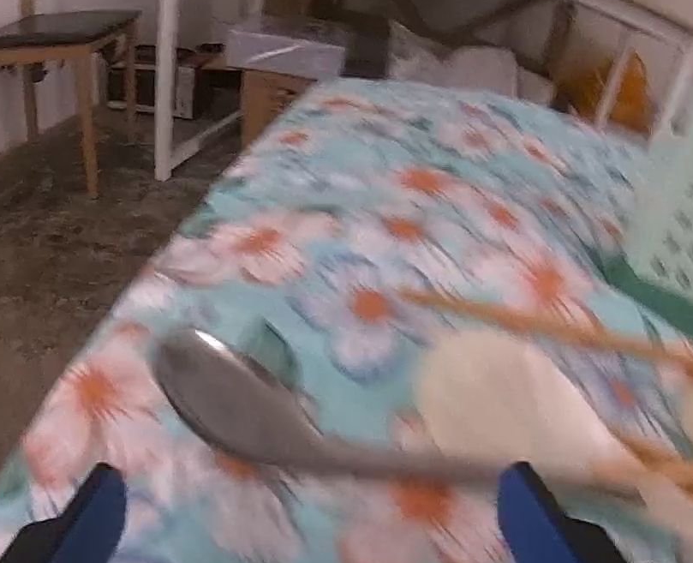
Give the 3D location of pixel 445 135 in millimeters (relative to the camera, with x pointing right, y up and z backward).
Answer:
(78, 114, -394)

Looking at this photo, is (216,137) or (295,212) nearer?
(295,212)

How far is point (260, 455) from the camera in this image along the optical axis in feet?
0.49

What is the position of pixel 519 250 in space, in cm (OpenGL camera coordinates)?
(8.7, 1.7, -25.5)

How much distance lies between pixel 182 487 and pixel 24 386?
730 mm

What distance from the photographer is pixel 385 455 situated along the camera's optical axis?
161mm

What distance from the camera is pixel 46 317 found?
2.721 ft

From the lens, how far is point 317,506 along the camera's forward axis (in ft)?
0.47

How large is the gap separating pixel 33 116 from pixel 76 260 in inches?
27.79

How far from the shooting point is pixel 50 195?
1.14 metres

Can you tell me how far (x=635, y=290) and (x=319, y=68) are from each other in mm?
1058

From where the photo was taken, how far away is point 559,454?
0.564 feet

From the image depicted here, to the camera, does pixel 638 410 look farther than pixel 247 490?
Yes

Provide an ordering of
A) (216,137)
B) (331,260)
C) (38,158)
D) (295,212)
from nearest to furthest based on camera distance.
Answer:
(331,260) → (295,212) → (38,158) → (216,137)

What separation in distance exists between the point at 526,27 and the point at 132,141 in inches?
58.46

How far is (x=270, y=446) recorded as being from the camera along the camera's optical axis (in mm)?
153

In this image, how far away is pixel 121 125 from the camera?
5.020 ft

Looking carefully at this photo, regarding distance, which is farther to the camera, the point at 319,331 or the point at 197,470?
the point at 319,331

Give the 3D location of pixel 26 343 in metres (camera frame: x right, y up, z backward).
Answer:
(-0.540, -0.095, -0.770)

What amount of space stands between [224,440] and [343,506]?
0.133ft

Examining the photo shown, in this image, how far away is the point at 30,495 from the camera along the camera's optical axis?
0.426 feet

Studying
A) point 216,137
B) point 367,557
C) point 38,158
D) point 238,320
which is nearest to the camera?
point 367,557

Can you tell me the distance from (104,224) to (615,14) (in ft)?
3.77
